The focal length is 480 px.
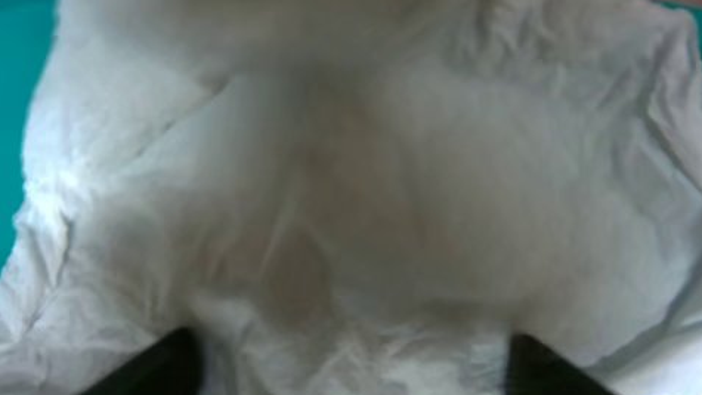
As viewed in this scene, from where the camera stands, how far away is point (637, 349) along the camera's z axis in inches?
3.52

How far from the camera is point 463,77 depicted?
8.2cm

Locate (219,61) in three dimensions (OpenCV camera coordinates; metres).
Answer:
(-0.023, -0.024, 0.083)

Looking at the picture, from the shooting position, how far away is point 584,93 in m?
0.079

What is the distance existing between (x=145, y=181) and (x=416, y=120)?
0.051m

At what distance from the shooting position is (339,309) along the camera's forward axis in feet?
0.302

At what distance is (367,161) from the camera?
3.38 inches

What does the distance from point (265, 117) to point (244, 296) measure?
0.110 feet

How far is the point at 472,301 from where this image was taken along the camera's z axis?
91 millimetres

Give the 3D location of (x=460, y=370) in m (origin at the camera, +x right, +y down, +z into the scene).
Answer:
(0.021, 0.034, 0.094)

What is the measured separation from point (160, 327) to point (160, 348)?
0.012m

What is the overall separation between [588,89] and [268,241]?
0.203ft

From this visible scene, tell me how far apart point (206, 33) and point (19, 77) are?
0.039m

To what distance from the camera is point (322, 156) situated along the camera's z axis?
86 millimetres

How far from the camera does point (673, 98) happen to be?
76 mm

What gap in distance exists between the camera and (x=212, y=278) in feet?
0.297

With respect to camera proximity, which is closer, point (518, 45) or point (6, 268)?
point (518, 45)

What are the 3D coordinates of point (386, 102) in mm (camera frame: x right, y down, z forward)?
(6, -17, 84)
